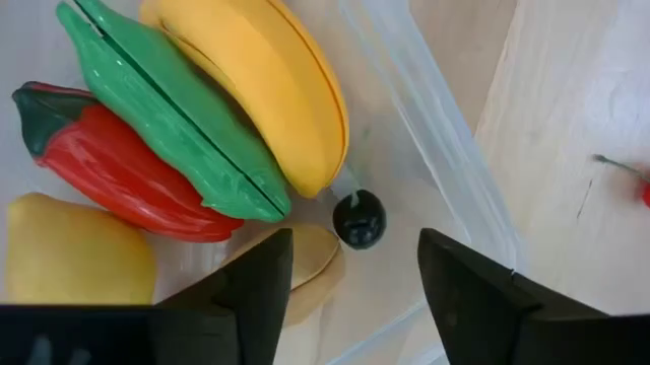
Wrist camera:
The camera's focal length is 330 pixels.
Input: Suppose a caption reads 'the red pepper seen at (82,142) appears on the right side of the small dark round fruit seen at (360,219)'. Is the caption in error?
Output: yes
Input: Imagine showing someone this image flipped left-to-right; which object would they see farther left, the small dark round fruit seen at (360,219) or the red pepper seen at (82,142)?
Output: the small dark round fruit
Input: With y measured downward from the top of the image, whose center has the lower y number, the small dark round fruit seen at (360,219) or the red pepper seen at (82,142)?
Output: the red pepper
